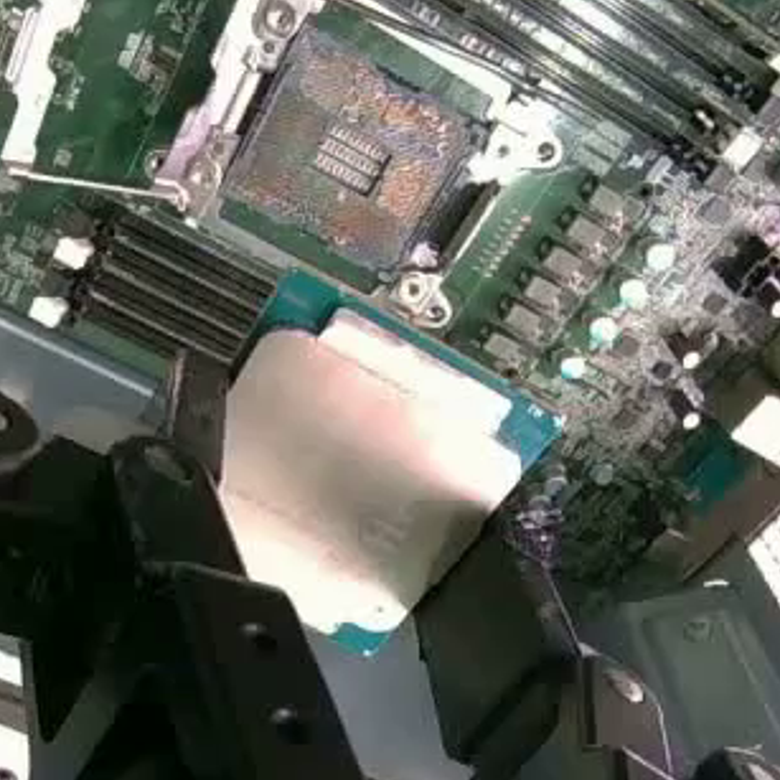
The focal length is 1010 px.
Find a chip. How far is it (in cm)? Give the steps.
Position in the image: (367, 478)
Edge pixels: (228, 403), (472, 539)
Size in the image = √((472 − 228)² + (539 − 403)²) = 279 px
Physical size ≈ 4.1 cm
Depth = focal length × physical size / size in the image = 1010 × 4.1 / 279 = 14.8 cm
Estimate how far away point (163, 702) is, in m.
0.087
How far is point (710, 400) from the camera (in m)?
0.321
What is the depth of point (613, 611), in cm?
32.2
